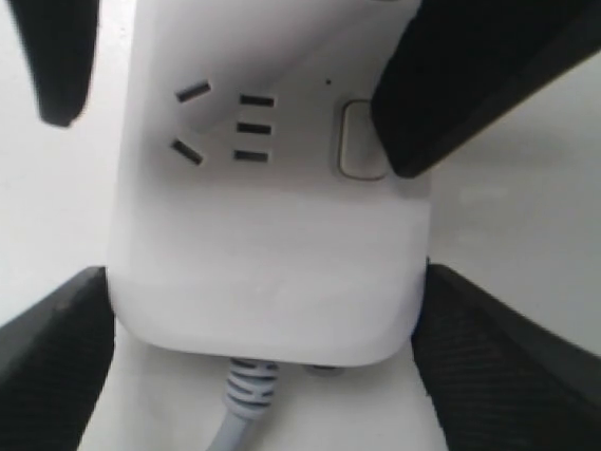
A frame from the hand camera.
> How long is a straight line from the fingertips to the power strip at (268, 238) in cm? Return JSON.
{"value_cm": 2}
